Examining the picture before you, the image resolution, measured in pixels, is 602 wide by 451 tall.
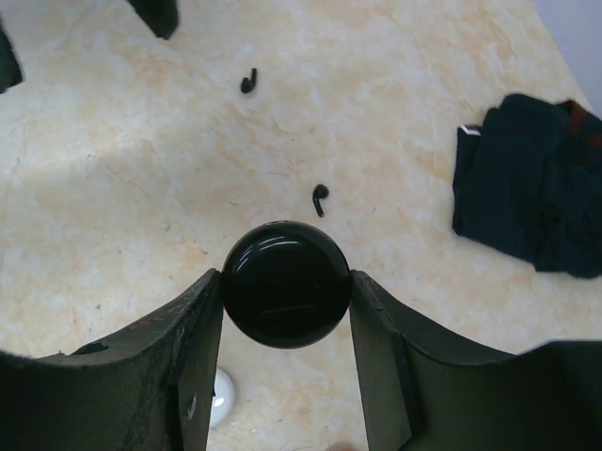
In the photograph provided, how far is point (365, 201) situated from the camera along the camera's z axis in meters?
0.385

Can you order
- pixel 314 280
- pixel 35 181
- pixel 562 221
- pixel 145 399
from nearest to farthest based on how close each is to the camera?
pixel 145 399, pixel 314 280, pixel 35 181, pixel 562 221

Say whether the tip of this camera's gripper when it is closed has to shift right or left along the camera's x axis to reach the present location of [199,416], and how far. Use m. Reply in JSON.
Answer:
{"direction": "left", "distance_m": 0.025}

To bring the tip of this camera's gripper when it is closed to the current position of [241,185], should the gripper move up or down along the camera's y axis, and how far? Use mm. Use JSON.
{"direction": "up", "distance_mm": 62}

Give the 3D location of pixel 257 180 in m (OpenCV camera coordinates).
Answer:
(-0.043, -0.047, 0.367)

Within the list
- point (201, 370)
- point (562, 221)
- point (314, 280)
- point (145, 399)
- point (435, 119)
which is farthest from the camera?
point (435, 119)

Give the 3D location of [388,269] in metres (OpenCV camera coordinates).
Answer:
(0.090, 0.041, 0.376)

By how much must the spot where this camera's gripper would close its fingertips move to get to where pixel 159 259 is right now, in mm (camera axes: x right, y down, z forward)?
(-125, 8, 186)

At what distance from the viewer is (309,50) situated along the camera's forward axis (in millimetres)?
406

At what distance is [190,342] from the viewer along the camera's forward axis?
0.093 metres

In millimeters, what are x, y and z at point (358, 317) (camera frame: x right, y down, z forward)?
(21, 32, 131)

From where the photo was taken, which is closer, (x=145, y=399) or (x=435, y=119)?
(x=145, y=399)

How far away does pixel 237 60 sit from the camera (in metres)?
0.387

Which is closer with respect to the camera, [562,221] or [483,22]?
[562,221]

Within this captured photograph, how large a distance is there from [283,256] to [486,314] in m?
0.340

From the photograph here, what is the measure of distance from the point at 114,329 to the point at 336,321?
0.847ft

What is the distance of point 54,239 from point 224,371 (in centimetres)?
19.1

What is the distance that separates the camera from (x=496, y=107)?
414mm

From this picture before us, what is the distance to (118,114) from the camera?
0.353 metres

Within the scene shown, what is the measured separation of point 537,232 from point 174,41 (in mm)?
428

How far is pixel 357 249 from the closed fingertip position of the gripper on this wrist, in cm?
23.3

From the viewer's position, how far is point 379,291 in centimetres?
11.8

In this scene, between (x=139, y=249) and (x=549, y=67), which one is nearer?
(x=139, y=249)

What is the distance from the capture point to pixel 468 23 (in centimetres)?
45.8

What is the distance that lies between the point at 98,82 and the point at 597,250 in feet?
1.709

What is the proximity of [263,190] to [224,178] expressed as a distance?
4.0cm

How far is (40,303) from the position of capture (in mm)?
310
